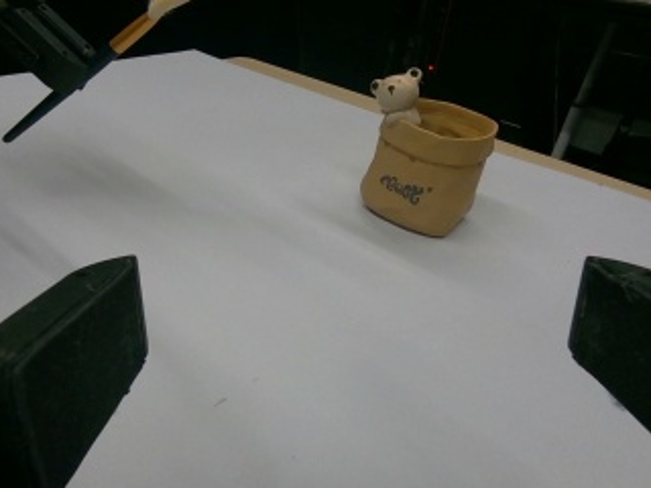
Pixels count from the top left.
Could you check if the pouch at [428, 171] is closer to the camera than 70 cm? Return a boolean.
true
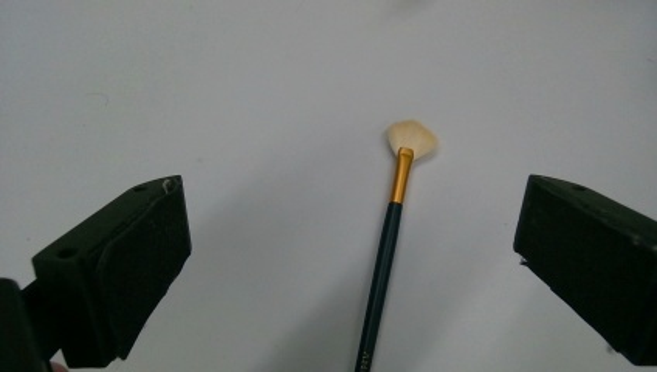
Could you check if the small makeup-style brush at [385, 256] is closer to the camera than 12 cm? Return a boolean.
false
